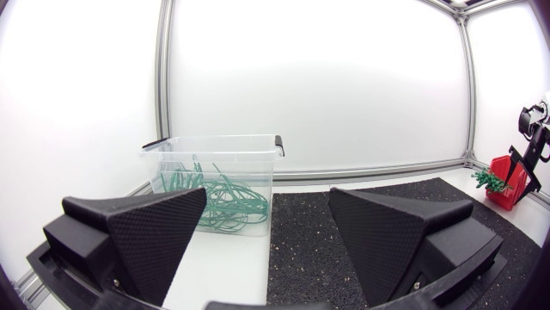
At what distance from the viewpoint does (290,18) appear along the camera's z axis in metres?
0.56

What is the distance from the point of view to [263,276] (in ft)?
0.80

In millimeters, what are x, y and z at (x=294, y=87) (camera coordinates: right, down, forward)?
(87, -169, 601)

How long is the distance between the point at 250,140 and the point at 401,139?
1.864 ft

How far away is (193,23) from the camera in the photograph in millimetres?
575

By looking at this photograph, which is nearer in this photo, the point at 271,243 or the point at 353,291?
the point at 353,291

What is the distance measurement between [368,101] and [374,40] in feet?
0.76

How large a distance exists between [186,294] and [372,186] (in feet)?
1.86

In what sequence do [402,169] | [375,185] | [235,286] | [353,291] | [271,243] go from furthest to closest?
[402,169] → [375,185] → [271,243] → [235,286] → [353,291]

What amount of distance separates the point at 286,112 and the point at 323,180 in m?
0.25

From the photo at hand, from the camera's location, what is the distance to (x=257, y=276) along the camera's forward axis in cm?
24.3

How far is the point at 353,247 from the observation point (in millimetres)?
76

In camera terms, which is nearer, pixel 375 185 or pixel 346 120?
pixel 375 185

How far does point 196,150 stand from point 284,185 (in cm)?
29.3

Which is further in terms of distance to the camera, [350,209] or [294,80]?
[294,80]

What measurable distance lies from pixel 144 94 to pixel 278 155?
498mm

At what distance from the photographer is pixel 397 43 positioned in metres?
0.55

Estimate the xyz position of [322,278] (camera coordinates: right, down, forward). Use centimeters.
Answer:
(8.0, 19.9, 22.2)

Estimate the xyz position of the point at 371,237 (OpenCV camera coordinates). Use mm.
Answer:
(42, 39, 63)

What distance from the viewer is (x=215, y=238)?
0.34 metres

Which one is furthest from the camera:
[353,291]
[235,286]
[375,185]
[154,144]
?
[375,185]

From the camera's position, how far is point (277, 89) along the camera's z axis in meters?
0.60

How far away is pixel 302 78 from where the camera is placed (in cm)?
59.5
